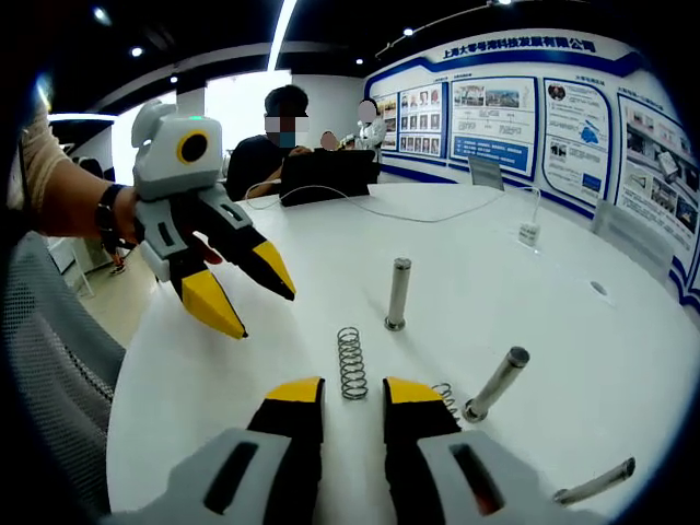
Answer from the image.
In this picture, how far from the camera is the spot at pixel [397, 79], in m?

2.738 meters

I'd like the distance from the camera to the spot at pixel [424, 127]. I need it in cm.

262.7 centimeters

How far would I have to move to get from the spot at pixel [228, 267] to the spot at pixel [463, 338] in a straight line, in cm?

27.1 centimeters

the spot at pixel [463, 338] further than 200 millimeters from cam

no

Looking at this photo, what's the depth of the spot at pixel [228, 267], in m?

0.262 meters

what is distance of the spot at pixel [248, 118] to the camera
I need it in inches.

129.3 inches

